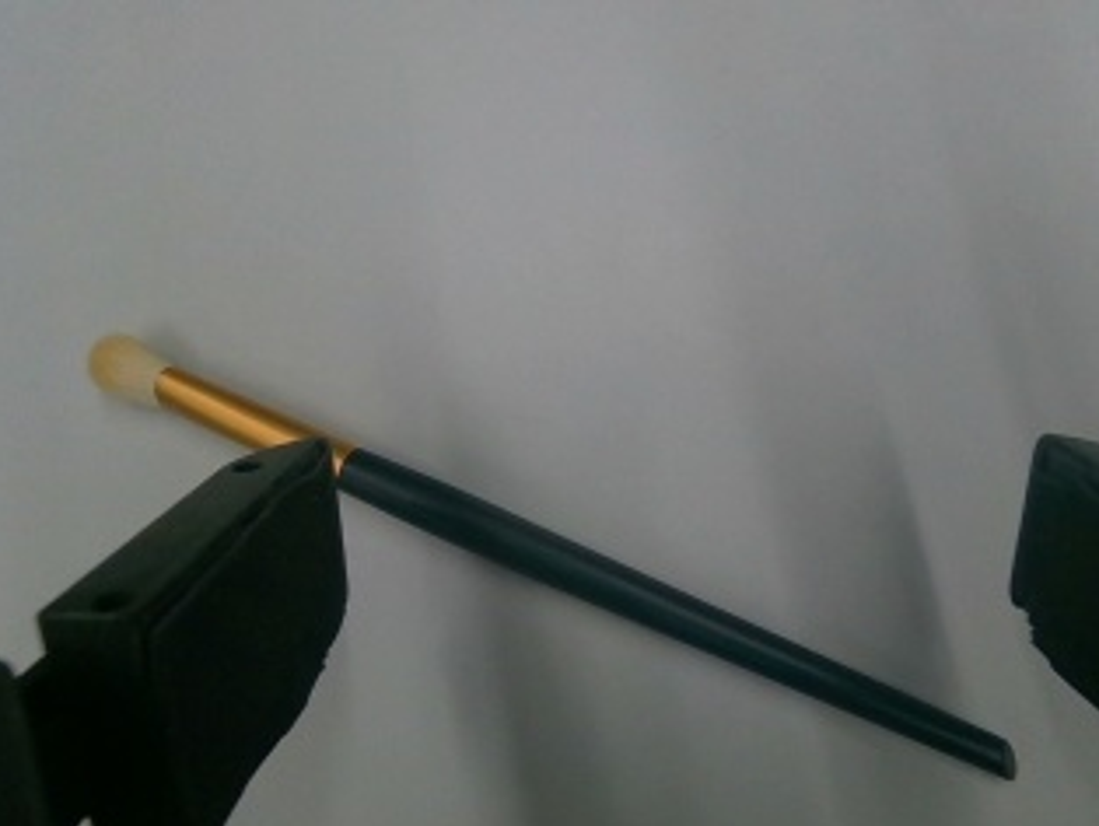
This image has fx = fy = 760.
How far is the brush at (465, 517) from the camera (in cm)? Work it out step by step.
Real size ≈ 16.1 cm
Edge pixels: (91, 352), (1013, 760)
Size in pixels = sqrt((1013 - 91)^2 + (760 - 352)^2) = 1008 px
Depth = focal length * real size / size in pixels = 760 * 16.1 / 1008 = 12.1 cm
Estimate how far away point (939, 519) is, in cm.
11.8
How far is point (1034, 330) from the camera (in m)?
0.12
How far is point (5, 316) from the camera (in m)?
0.14
